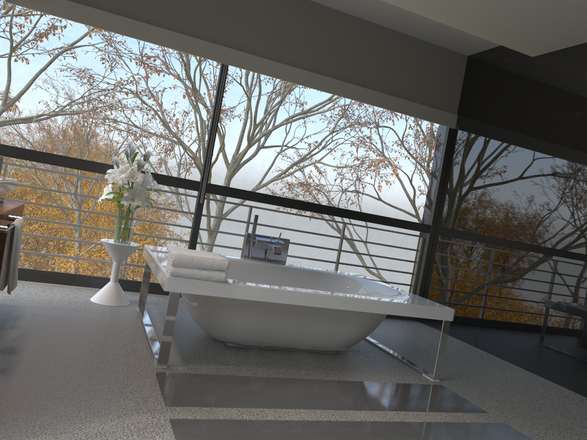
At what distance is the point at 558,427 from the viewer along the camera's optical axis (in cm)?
297

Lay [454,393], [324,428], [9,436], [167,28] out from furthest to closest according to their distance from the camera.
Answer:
[167,28]
[454,393]
[324,428]
[9,436]

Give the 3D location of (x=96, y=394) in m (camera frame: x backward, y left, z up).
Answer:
(-2.29, 0.89, -0.81)

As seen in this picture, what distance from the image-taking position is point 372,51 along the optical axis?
5.20 meters

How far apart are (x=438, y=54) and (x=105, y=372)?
4.61 meters

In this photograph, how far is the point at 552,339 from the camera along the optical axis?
160 inches

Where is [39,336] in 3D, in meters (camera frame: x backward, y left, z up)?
(-2.92, 1.46, -0.70)

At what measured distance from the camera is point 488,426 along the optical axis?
2776mm

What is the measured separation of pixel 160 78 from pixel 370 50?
272 cm

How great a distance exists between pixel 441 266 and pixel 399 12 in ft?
8.58

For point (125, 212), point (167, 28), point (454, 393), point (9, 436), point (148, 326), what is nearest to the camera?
point (9, 436)

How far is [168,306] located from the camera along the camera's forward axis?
2760 mm

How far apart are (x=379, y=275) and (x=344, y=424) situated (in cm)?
1830

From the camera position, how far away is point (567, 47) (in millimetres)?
4398

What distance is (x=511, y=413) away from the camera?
3060 mm

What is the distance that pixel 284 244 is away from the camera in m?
4.39

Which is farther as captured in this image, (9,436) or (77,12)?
(77,12)

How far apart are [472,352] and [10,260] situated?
3.79m

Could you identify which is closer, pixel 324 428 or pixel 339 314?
pixel 324 428

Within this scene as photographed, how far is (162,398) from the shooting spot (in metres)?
2.37

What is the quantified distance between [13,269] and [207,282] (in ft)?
3.14

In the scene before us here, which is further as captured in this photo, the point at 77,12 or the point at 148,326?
the point at 77,12

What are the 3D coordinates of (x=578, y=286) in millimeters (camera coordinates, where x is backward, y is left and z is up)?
(-3942, -2207, -553)
